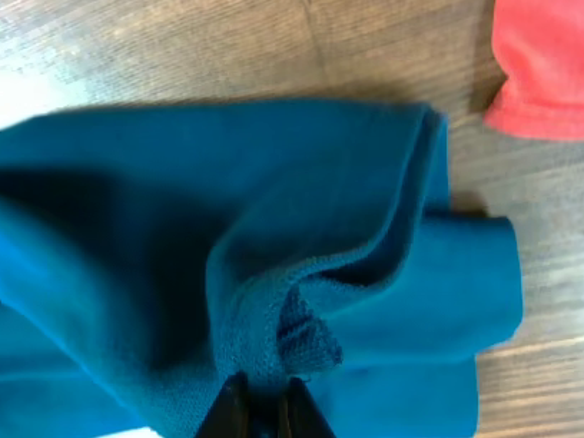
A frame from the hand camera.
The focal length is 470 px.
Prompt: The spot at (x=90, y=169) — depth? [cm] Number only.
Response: 23.2

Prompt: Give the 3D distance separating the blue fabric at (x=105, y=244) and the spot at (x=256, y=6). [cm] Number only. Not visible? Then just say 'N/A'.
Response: 13.6

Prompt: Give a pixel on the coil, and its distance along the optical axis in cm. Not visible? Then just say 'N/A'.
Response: N/A

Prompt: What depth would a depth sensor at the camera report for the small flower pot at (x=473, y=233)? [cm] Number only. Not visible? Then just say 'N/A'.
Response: N/A

